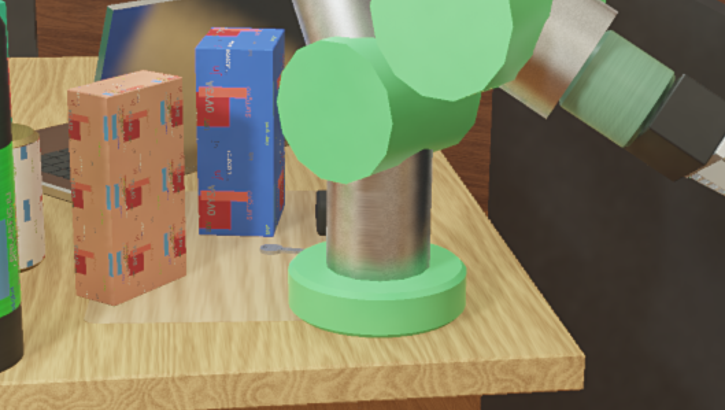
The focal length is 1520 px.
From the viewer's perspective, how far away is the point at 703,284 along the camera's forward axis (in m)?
1.328

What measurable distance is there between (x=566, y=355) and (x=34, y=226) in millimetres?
444

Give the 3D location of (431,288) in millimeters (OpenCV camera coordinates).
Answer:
(50, 61, 1115)

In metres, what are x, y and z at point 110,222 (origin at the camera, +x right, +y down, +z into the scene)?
(-0.188, 0.013, 1.148)

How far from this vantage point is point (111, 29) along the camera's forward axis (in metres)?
1.325

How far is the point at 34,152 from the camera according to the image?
122.2 cm

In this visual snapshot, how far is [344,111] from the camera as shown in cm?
107.6

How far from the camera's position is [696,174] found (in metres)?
1.008

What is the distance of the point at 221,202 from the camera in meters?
1.320

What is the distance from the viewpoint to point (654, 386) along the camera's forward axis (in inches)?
57.90

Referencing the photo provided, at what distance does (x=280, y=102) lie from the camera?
43.74 inches

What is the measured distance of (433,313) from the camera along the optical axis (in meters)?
1.119

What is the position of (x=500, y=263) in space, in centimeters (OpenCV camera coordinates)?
(11.6, 4.9, 127.0)

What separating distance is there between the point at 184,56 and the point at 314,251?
31.3cm

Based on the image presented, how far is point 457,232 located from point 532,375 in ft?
0.911
